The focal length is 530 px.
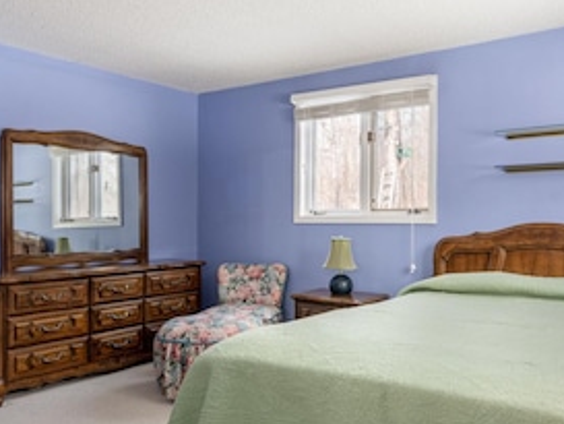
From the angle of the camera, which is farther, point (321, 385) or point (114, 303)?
point (114, 303)

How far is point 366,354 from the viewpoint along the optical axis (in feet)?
5.81

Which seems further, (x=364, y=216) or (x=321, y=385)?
(x=364, y=216)

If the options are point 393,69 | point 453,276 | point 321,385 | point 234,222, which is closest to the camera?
point 321,385

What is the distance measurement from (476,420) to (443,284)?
1929mm

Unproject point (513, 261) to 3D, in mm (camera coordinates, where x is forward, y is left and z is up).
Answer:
(3368, -1559, -332)

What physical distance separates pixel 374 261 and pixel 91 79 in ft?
9.18

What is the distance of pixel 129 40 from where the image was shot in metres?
4.02

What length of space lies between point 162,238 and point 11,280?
1.65 meters

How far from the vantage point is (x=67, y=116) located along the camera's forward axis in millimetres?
4597

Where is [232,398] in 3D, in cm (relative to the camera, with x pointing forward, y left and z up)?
(189, 16, -65)

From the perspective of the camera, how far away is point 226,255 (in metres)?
5.30

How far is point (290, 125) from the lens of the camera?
4.82 metres

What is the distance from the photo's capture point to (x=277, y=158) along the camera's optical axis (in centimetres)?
490

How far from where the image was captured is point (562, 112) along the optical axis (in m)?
3.31

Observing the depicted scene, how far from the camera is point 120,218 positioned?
4893mm

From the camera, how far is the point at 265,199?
4999 millimetres

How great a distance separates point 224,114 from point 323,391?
4028 mm

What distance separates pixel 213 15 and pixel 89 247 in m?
2.23

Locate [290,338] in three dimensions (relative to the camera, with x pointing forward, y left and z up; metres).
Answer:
(2.02, -0.05, -0.48)

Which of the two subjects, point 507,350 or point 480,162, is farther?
point 480,162

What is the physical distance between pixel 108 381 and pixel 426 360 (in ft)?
10.5

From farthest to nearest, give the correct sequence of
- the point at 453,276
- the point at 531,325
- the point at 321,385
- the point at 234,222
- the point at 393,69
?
the point at 234,222 → the point at 393,69 → the point at 453,276 → the point at 531,325 → the point at 321,385
